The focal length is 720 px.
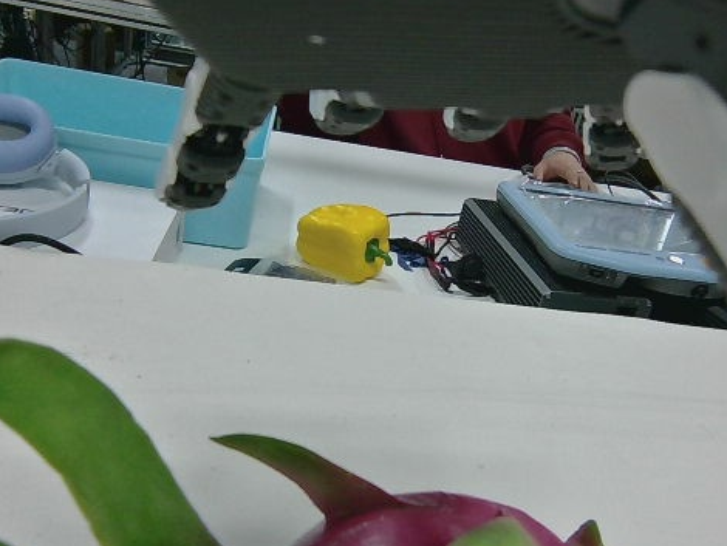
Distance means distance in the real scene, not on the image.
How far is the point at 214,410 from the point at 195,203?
0.236 meters

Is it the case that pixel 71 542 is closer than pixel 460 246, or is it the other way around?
pixel 71 542

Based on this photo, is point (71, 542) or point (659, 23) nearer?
point (659, 23)

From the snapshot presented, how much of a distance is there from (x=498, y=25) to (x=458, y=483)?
315 mm

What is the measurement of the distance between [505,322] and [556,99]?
446 mm

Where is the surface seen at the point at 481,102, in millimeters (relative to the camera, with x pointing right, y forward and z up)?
(18, 105, 25)

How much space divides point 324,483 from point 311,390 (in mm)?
208

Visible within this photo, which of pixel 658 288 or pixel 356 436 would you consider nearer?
pixel 356 436

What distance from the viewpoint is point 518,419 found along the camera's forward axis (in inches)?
16.85

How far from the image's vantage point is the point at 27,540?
11.68 inches

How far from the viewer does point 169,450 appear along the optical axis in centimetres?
35.7

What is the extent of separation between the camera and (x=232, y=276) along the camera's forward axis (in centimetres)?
52.8

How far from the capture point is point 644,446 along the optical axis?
16.74 inches

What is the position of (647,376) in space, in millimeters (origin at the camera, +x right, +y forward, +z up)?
(204, 501, -74)

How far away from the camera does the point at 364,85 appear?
0.334 ft

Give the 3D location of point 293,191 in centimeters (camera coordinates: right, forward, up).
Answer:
(-9.3, 95.8, 10.9)

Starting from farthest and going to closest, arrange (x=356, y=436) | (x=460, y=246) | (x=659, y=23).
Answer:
(x=460, y=246) → (x=356, y=436) → (x=659, y=23)

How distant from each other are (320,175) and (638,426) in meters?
0.685

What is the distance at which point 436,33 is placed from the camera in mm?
91

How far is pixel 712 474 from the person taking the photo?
1.347 ft

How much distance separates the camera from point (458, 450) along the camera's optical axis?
39.2 cm

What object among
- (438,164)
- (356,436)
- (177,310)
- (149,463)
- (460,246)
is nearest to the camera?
(149,463)
